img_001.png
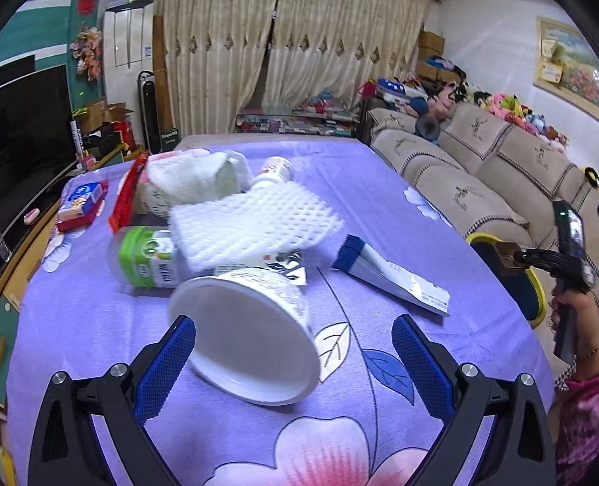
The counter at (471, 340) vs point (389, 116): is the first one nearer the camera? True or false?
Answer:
True
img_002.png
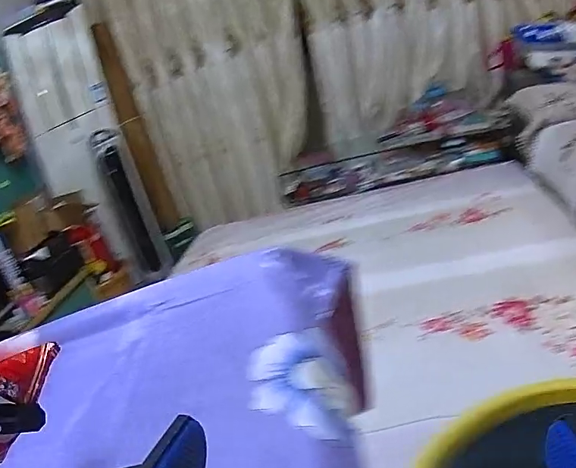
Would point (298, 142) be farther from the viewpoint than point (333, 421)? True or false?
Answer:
True
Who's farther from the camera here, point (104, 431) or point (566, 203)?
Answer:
Point (566, 203)
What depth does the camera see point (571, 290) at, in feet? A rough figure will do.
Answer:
Approx. 4 feet
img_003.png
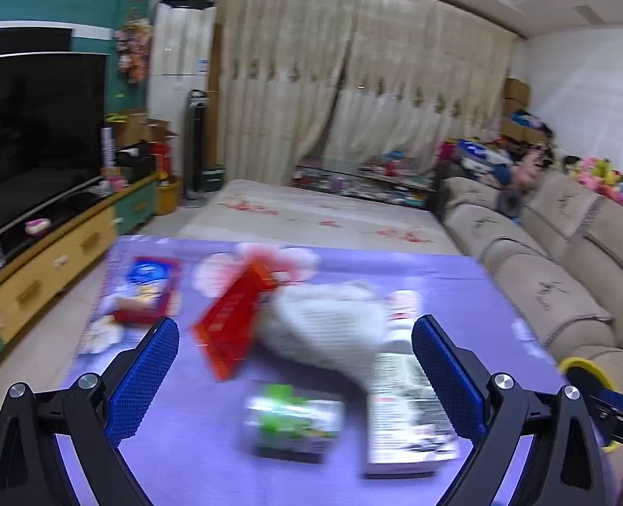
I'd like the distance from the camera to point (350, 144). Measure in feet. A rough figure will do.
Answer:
Approx. 9 feet
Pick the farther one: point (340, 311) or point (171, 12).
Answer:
Point (171, 12)
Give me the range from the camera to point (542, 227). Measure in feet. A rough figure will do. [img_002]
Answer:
Approx. 5 feet
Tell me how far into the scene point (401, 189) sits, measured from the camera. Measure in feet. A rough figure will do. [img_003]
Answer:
Approx. 8 feet
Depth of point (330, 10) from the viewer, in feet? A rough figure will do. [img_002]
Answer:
Approx. 8 feet
